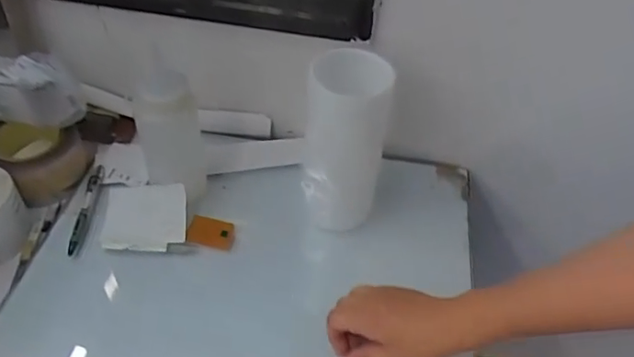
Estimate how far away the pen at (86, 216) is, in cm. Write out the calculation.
Edges: (100, 164), (71, 256)
True span parallel to the image plane ≈ 11.7 cm
Apparent span = √((100 - 71)² + (256 - 164)²) = 96 px
Focal length ≈ 540 px
Distance = focal length · true span / apparent span = 540 · 11.7 / 96 = 65.8 cm
